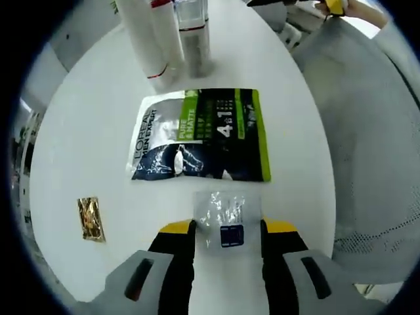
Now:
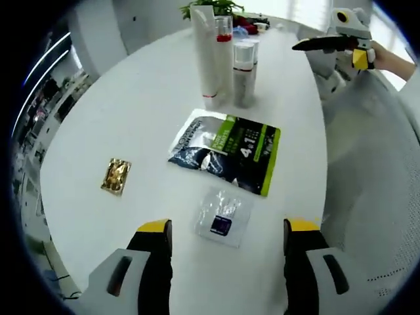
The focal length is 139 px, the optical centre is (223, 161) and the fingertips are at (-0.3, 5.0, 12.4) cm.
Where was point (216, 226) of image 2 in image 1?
[227, 239]
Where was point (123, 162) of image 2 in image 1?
[89, 199]
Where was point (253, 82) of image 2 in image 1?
[208, 43]
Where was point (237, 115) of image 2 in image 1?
[197, 87]
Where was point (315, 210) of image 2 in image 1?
[325, 179]
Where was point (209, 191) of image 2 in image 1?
[198, 199]
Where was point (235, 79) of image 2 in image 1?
[185, 45]
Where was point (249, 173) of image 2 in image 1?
[239, 157]
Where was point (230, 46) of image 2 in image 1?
[170, 10]
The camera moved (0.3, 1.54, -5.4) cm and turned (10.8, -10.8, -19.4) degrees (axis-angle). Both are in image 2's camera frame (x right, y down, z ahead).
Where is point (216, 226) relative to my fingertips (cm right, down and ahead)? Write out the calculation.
Match in image 1: (227, 239)
Lens distortion: significant, but it mostly cancels in the depth
Corrected for the turn = (227, 239) rotated by (-10.8, 10.8, 19.4) degrees = (220, 279)
Parallax in y = 279 - 226 = 53 px
Pixels from centre = 279 - 161 = 118 px
Depth = (focal length * move down - pixels from centre * move ahead) / parallax = (139 * 1.54 - 118 * (-5.4)) / 53 = (214.06 - (-637.2)) / 53 = 851.26 / 53 = 16.1 cm
Right of the camera ~ -0.8 cm
Down from the camera ~ 8.2 cm
From the fingertips = (right, down, depth) - fingertips = (-0.8, 8.2, 16.1) - (-0.3, 5.0, 12.4) = (-0.5, 3.2, 3.7) cm
Between the fingers? no
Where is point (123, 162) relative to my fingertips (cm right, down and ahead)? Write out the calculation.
Match in image 1: (89, 199)
Lens distortion: too large to triangulate
Depth by eye ~ 20.3 cm
Right of the camera ~ -18.1 cm
Down from the camera ~ 0.2 cm
From the fingertips = (right, down, depth) - fingertips = (-18.1, 0.2, 20.3) - (-0.3, 5.0, 12.4) = (-17.8, -4.8, 7.9) cm
Between the fingers? no
